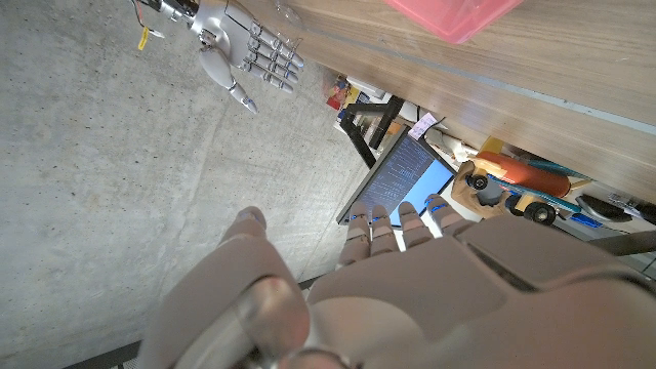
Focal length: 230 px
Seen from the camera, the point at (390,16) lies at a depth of 31 cm.
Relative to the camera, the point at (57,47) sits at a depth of 58 cm.
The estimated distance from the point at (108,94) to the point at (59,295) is 74 cm.
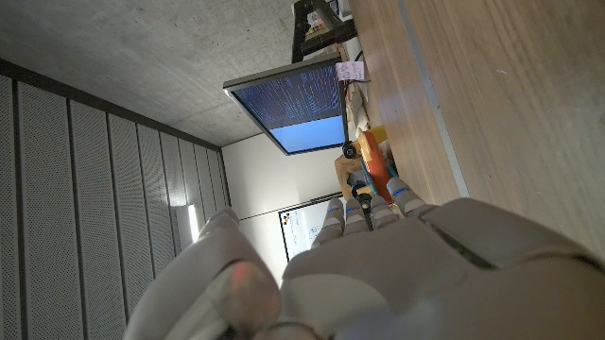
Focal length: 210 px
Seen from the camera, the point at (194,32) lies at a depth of 113 cm.
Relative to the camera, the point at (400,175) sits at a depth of 49 cm.
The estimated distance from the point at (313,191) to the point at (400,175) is 187 cm.
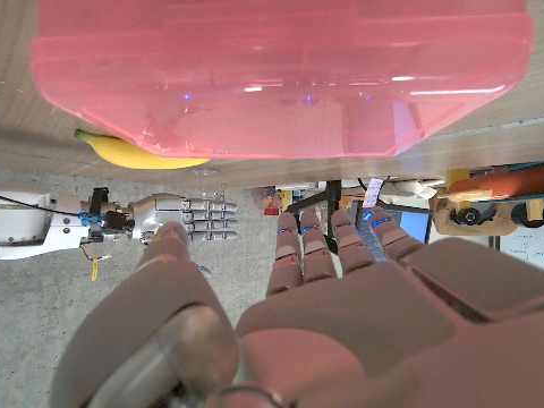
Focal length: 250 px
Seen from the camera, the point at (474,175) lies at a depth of 70 cm.
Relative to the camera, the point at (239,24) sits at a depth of 10 cm.
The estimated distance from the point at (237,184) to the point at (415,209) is 66 cm.
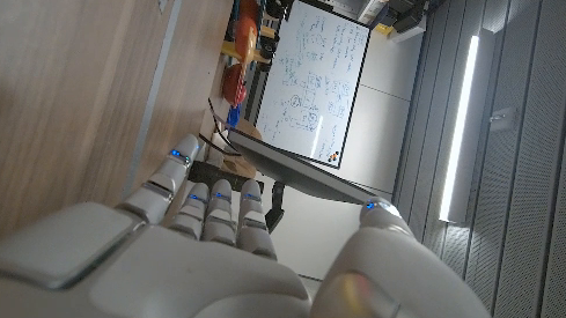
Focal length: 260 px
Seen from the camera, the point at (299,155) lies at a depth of 212 cm.
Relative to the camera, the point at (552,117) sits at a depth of 137 cm.
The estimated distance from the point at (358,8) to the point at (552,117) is 170 cm.
